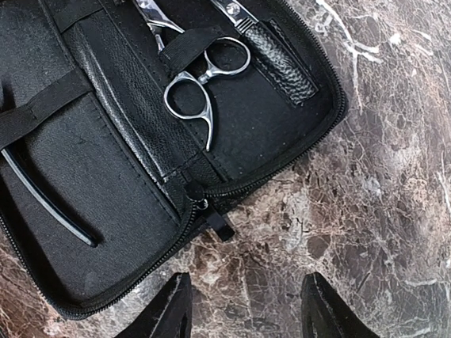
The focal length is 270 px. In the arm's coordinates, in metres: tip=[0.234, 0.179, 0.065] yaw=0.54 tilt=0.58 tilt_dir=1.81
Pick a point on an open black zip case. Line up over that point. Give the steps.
Open black zip case: at (104, 172)
Where the gripper would land: (228, 249)
Gap right in the picture ~ -0.068 m
Gap up in the picture ~ 0.043 m
Picture right, in the arm's axes = (cos(yaw), sin(yaw)) = (cos(0.54), sin(0.54)) = (0.858, 0.514)
Picture up, in the arm's axes = (-sin(yaw), cos(yaw)) = (-0.514, 0.858)
Move = gap right * picture right + gap up * picture up = -0.068 * (0.858, 0.514) + 0.043 * (-0.514, 0.858) = (-0.080, 0.002) m
Target = tip + move = (0.234, 0.179) + (-0.080, 0.002) = (0.154, 0.181) m
Distance to move = sqrt((-0.080)**2 + 0.002**2) = 0.080 m
Already lined up (within 0.02 m)? 0.080 >= 0.02, so no
